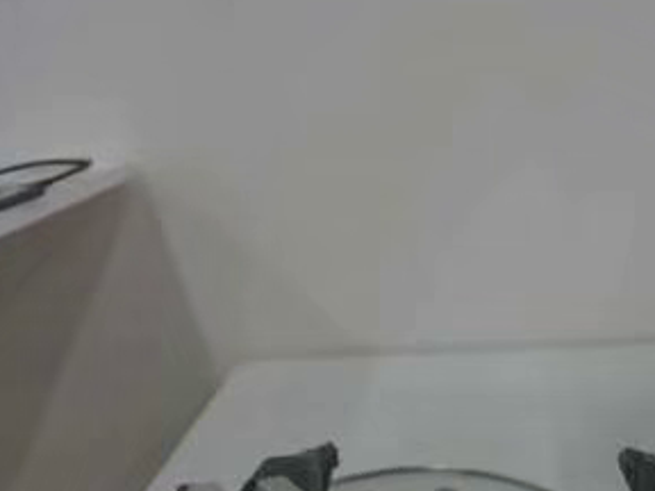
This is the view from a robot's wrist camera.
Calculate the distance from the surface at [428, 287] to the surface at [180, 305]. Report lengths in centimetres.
25.0 centimeters
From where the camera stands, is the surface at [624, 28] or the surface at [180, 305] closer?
The surface at [624, 28]
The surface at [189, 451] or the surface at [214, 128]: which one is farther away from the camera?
The surface at [214, 128]
